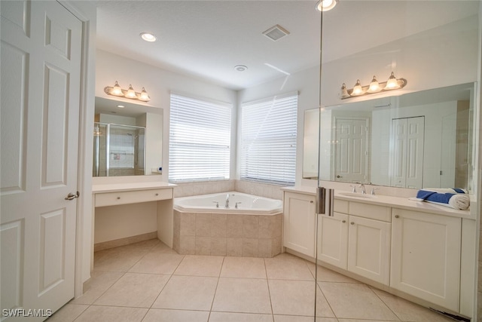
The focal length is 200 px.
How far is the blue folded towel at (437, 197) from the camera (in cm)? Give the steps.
Edge pixels: (416, 194), (450, 198)
Physical size ~ 29.9 cm
Size in the image = sqrt((450 - 416)**2 + (198 - 194)**2) = 34 px
Distance = focal length * physical size / size in the image = 200 * 29.9 / 34 = 175.9 cm
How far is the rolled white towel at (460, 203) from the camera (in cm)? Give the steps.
Edge pixels: (448, 202), (469, 202)
Physical size ~ 16.3 cm
Size in the image = 469 - 448 = 21 px
Distance = focal length * physical size / size in the image = 200 * 16.3 / 21 = 155.2 cm
